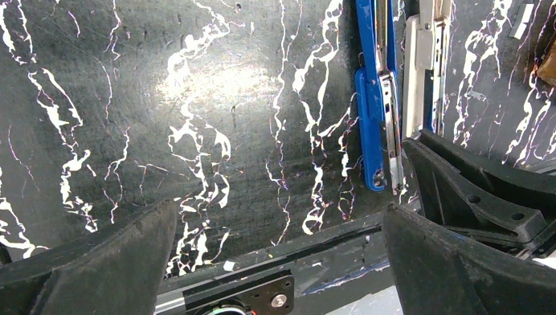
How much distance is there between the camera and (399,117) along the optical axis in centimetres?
38.8

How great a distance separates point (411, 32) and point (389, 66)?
0.05m

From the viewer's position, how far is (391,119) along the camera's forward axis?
343mm

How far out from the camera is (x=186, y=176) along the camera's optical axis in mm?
308

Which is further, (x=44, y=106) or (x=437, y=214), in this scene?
(x=437, y=214)

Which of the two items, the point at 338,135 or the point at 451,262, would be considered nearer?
the point at 451,262

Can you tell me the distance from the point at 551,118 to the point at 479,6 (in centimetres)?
28.0

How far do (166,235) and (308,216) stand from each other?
10.44 inches

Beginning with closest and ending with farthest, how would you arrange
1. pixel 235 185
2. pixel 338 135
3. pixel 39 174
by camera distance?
pixel 39 174
pixel 235 185
pixel 338 135

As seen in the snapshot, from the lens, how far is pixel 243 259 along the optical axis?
1.259ft

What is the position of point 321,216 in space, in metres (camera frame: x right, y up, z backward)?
(0.051, -0.069, -0.401)

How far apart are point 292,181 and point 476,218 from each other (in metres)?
0.17

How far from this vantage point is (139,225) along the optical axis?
0.11 metres

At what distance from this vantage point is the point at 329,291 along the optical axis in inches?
18.46

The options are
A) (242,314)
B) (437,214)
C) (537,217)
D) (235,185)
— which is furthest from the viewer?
(242,314)

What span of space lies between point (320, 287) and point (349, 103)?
254mm

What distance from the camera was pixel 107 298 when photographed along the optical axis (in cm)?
9.3

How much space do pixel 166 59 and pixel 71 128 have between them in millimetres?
85

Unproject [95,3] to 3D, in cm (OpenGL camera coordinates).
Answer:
(-11.9, 10.0, -22.8)

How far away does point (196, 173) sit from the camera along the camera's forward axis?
1.020 ft

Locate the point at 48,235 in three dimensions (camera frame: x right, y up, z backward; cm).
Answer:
(-18.5, -6.3, -27.9)

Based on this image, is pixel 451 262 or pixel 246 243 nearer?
pixel 451 262

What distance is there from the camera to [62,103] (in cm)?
24.4
